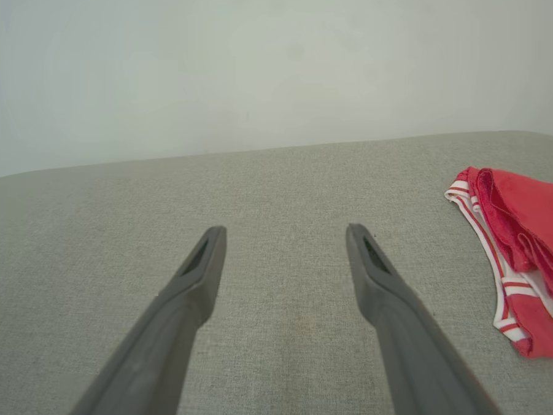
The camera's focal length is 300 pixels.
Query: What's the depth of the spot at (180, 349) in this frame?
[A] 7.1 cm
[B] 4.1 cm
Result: A
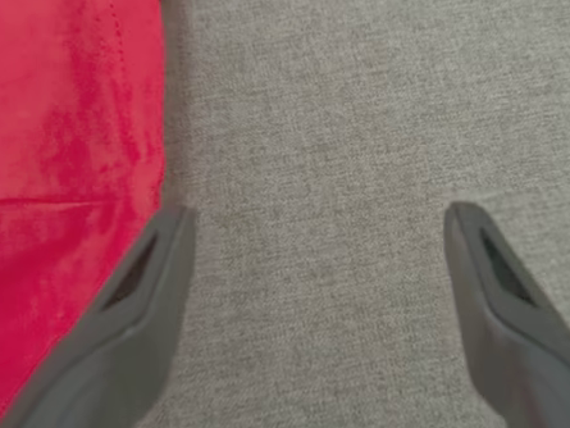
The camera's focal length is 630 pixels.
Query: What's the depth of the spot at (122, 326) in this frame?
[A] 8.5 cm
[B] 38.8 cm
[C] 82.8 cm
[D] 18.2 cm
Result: A
